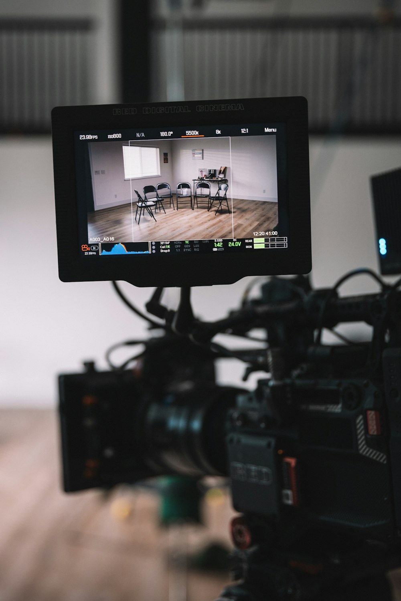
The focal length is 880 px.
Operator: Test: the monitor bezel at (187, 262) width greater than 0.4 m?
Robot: no
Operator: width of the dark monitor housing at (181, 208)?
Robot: about 0.182 m
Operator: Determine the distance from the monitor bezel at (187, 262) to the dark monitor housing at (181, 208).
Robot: about 0.039 m
